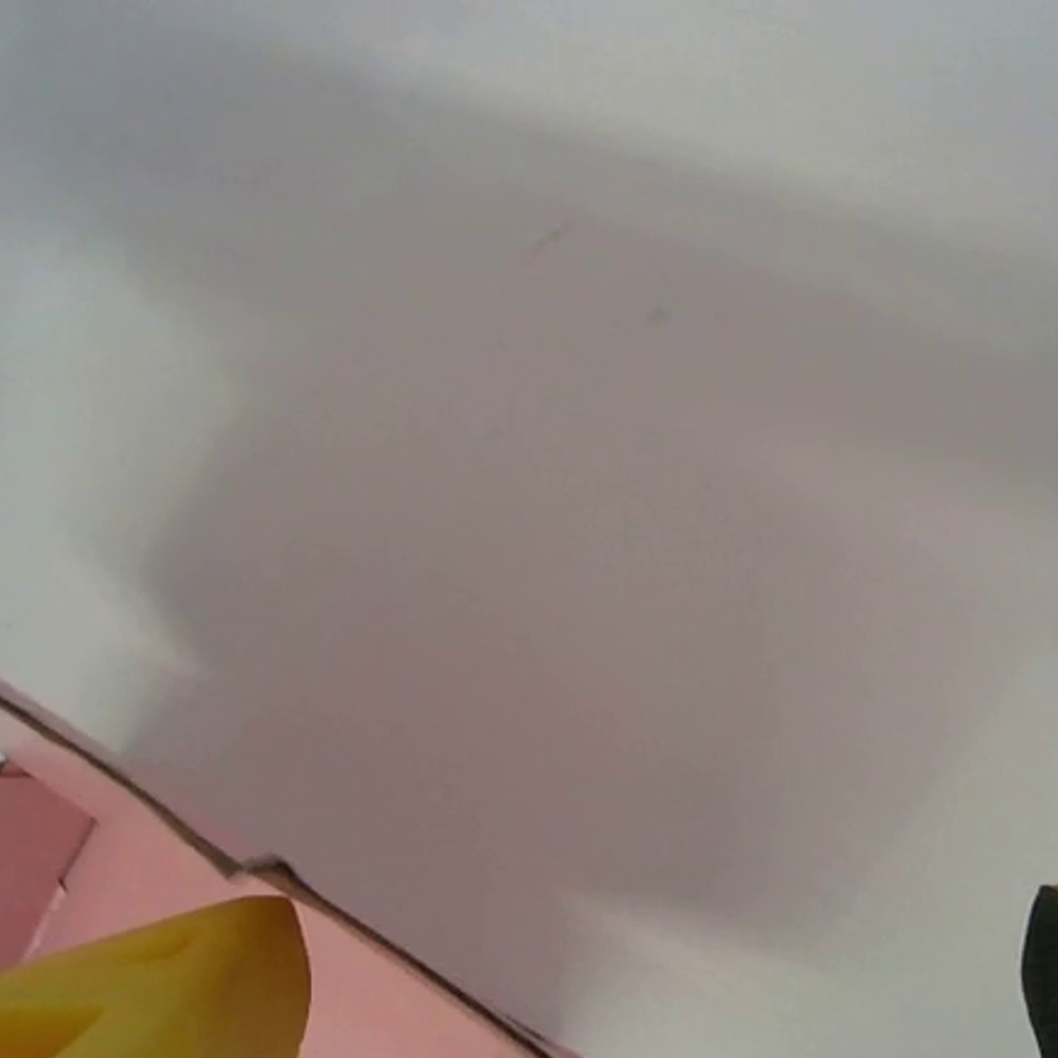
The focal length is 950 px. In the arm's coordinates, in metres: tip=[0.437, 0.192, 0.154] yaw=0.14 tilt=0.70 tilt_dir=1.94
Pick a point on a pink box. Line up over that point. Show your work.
Pink box: at (59, 857)
Going straight down, the gripper lands at: (784, 858)
Offset right in the image ~ -0.199 m
Offset up in the image ~ -0.001 m
Image right, in the arm's axes = (cos(yaw), sin(yaw)) = (cos(0.14), sin(0.14)) = (0.990, 0.140)
Image up, in the arm's axes = (-sin(yaw), cos(yaw)) = (-0.140, 0.990)
Move = offset right * image right + offset up * image up = -0.199 * (0.990, 0.140) + (-0.001) * (-0.140, 0.990) = (-0.197, -0.029) m
Goal = tip + move = (0.437, 0.192) + (-0.197, -0.029) = (0.240, 0.163) m
Distance to move = sqrt((-0.197)**2 + (-0.029)**2) = 0.199 m
Already lined up (within 0.02 m)? 0.199 >= 0.02, so no
